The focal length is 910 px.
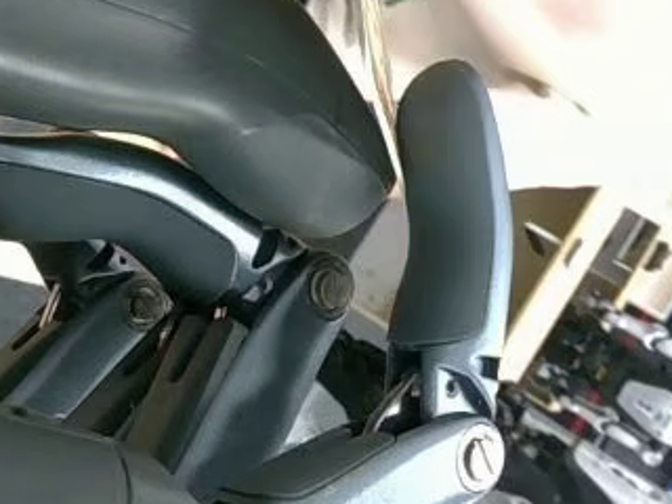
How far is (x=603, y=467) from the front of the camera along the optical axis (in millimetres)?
2056

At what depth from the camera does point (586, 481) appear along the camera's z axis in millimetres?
2001

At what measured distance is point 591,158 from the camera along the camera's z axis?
87.5 centimetres

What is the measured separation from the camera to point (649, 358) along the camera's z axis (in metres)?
4.255

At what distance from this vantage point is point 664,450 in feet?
13.984

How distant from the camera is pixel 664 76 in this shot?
82.8 cm

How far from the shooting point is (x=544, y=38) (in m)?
0.858

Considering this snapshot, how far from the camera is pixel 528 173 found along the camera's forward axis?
0.886 metres
